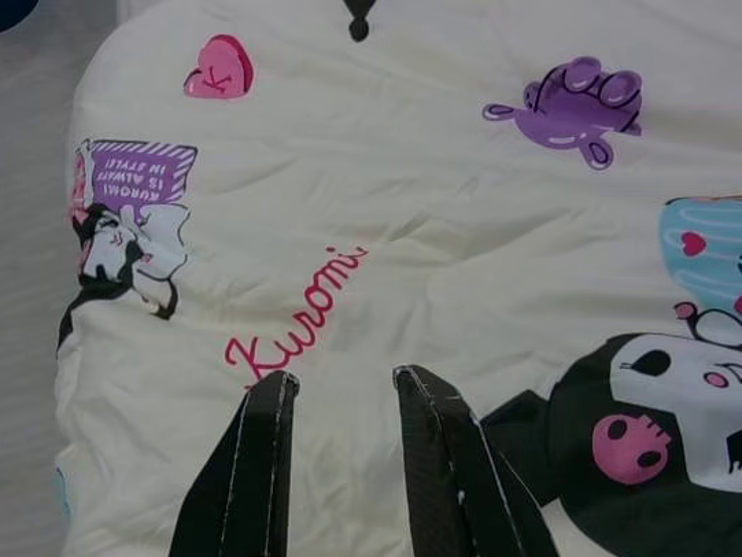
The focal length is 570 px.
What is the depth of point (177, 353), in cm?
39.9
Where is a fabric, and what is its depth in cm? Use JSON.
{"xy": [375, 227], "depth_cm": 39.9}
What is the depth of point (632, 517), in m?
0.29
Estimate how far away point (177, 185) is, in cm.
46.2
